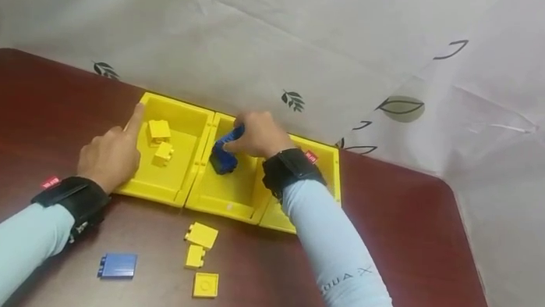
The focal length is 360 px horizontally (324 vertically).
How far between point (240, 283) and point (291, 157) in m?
0.23

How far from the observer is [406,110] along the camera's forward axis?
2.215ft

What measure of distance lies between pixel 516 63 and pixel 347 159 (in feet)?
1.22

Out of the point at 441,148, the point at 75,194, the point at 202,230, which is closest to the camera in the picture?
the point at 75,194

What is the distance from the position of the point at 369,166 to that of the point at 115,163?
52.9cm

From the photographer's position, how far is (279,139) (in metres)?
0.48

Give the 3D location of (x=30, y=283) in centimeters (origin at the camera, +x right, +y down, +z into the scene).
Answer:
(-28.6, 17.0, 45.2)

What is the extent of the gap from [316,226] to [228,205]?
0.587 feet

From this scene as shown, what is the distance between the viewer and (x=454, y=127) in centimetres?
72.4

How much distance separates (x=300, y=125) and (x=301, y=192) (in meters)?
0.32

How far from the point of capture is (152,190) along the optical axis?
532mm

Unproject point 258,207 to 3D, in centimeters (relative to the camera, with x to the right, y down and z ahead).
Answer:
(-2.2, 9.4, 57.8)

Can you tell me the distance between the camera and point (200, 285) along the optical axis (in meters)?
0.52

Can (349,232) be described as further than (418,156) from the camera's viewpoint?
No

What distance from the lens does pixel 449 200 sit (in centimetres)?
80.3

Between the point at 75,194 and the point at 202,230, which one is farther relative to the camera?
the point at 202,230

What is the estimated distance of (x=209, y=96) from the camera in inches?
27.18

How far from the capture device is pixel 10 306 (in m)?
0.43

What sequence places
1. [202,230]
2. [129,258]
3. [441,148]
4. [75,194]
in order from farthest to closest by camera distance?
[441,148] → [202,230] → [129,258] → [75,194]

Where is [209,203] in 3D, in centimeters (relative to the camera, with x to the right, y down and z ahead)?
(-9.4, 8.3, 55.1)

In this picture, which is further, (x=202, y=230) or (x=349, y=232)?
(x=202, y=230)

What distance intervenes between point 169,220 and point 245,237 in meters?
0.12

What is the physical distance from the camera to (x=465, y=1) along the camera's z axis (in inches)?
19.82
